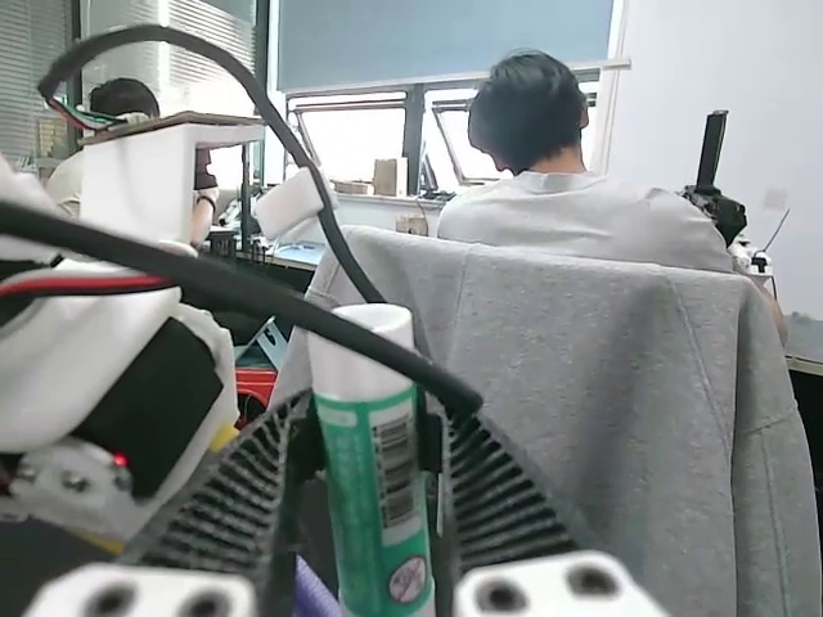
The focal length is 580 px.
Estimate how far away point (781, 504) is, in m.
0.484
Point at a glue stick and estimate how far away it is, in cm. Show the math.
Pixel: (376, 503)
Endpoints: (327, 479), (419, 471)
Span in pixels = √((419 - 327)² + (479 - 471)²) = 92 px
Real span ≈ 1.9 cm
Distance from the camera = focal length · real span / span in pixels = 580 · 1.9 / 92 = 12.0 cm
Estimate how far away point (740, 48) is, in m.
1.989
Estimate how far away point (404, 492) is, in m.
0.123
